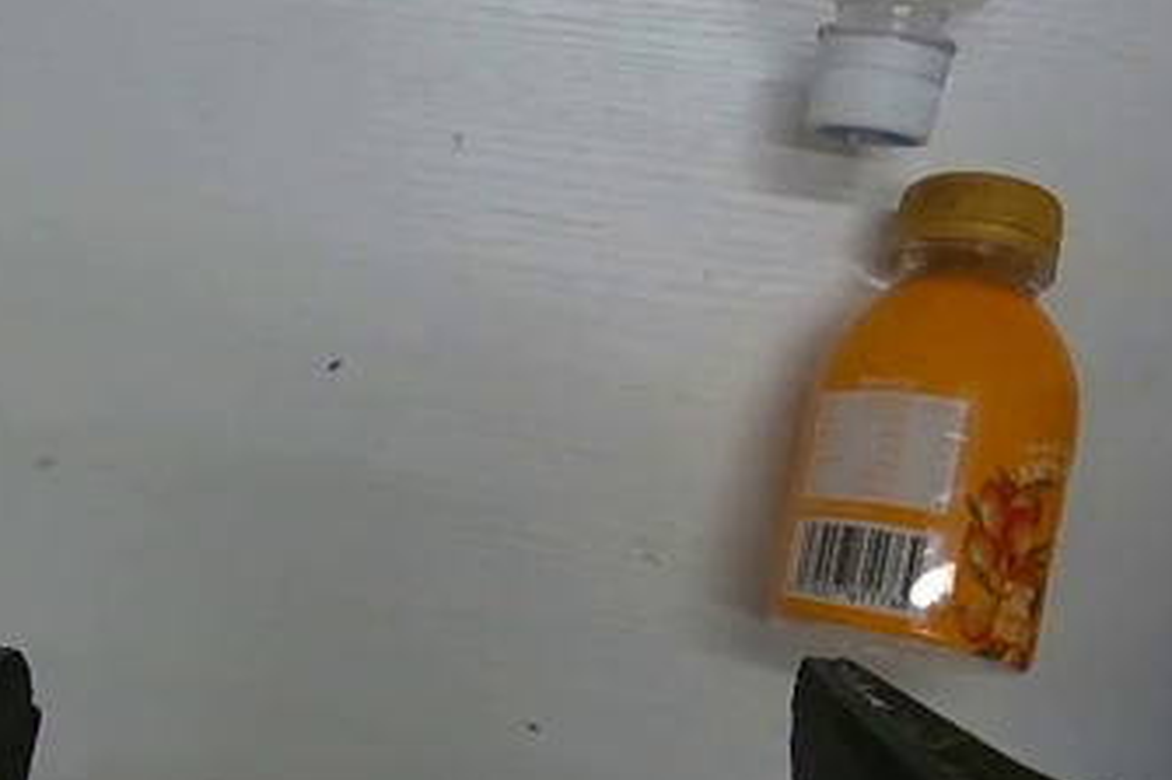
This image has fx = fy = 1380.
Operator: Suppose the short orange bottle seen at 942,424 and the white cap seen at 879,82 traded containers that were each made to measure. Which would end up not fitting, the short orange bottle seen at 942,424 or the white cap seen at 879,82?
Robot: the short orange bottle
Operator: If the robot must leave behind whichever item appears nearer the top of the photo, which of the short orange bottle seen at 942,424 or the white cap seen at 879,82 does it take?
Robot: the short orange bottle
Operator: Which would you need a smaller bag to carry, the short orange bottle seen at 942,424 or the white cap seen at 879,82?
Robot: the white cap
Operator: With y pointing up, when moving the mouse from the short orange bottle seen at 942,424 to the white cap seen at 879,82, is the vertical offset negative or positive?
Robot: positive
